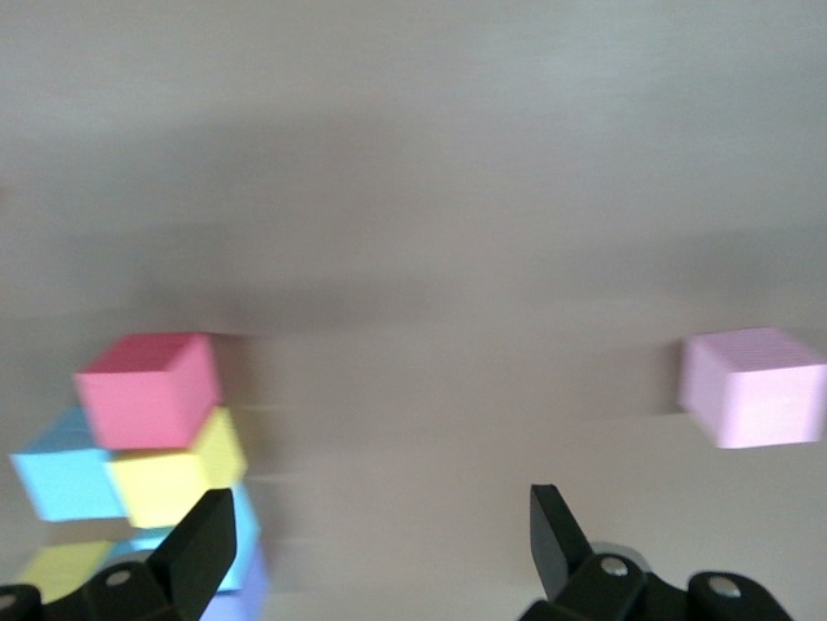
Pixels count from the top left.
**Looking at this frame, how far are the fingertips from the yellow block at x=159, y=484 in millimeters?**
252

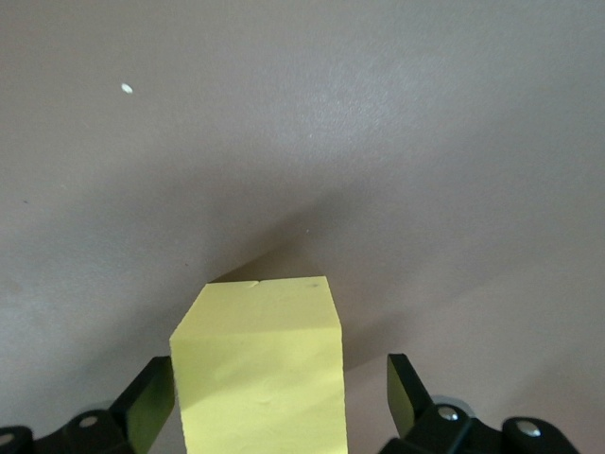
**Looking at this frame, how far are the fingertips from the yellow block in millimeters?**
43

